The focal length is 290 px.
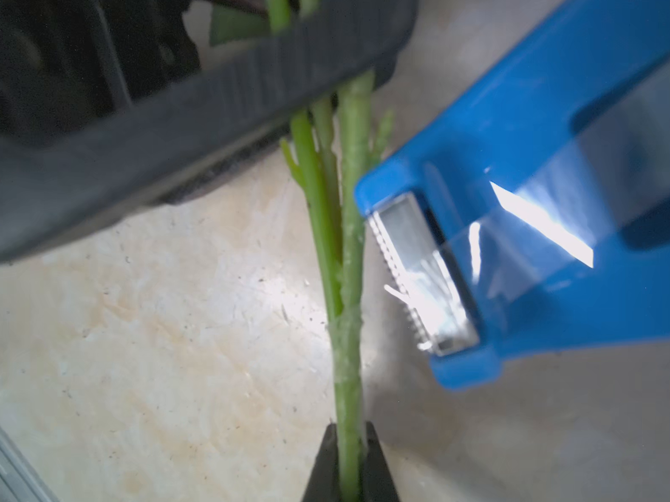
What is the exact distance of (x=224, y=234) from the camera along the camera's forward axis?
0.117 m

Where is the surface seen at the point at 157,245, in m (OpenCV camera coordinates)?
(-0.080, -0.002, 0.135)

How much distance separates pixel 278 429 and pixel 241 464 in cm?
3.2

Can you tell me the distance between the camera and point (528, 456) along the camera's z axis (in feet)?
0.255

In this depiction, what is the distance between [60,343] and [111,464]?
7.6 cm

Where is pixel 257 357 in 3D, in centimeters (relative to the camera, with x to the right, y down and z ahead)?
(-3.1, 4.1, 11.8)

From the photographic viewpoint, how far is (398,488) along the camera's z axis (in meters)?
0.097

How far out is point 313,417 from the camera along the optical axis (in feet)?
0.360

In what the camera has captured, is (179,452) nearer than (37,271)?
Yes

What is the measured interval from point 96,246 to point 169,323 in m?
0.059

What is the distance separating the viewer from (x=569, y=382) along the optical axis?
71 mm

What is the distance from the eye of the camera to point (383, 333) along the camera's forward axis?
9.3 centimetres

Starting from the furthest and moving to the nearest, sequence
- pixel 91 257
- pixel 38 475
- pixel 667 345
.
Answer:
1. pixel 38 475
2. pixel 91 257
3. pixel 667 345

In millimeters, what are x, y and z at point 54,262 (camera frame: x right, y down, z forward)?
(-162, 6, 176)

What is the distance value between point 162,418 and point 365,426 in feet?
0.420

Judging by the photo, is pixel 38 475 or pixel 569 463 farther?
pixel 38 475

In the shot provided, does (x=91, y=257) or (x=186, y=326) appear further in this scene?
(x=91, y=257)

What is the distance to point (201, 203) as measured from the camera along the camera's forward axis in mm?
120

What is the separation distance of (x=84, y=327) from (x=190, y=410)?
86 mm

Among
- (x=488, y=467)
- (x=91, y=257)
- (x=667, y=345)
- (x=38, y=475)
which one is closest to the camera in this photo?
(x=667, y=345)

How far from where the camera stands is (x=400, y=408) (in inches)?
3.66

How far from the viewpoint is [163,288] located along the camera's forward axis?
0.138m

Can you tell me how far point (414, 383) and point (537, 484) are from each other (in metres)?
0.042
